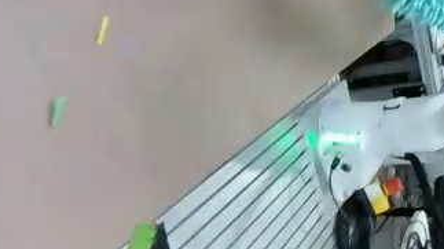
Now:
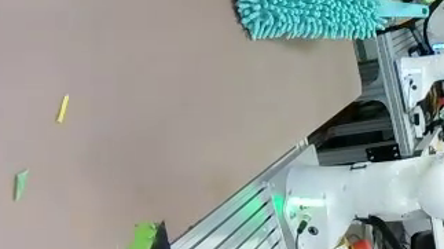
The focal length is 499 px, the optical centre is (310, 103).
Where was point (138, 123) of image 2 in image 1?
[176, 48]
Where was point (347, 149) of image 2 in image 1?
[372, 89]
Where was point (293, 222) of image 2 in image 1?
[326, 158]
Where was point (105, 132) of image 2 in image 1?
[143, 58]
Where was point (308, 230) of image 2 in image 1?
[341, 167]
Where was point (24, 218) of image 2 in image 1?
[58, 148]
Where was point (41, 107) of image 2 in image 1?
[76, 31]
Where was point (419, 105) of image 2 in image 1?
out of view
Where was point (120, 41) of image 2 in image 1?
out of view
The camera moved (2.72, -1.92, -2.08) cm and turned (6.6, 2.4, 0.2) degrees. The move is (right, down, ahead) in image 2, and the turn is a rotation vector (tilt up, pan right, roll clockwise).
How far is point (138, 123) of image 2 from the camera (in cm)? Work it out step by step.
Same point in image 1: (176, 48)
Lens distortion: too large to triangulate
Depth by eye: about 50.4 cm
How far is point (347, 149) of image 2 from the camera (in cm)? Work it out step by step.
Same point in image 1: (372, 89)
Lens distortion: small
Corrected for the turn = (372, 89) rotated by (-6.6, -2.4, -0.2) degrees = (351, 146)
Parallax in x = 351 - 347 = 4 px, too small to triangulate
Depth by eye: about 229.9 cm
